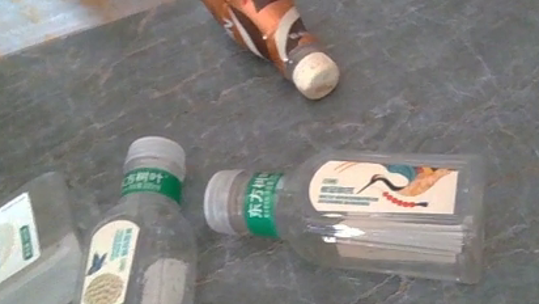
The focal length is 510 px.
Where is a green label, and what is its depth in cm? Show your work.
Pixel: (260, 198)
Endpoints: (259, 235), (264, 174)
Size in pixels = √((264 - 259)² + (235 - 174)²) = 61 px
True size ≈ 3.6 cm
Depth = focal length × true size / size in pixels = 510 × 3.6 / 61 = 30.1 cm
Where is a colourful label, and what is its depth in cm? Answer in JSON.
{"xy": [111, 250], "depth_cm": 29.3}
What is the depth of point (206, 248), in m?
0.348
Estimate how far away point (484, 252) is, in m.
0.293
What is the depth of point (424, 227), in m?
0.251
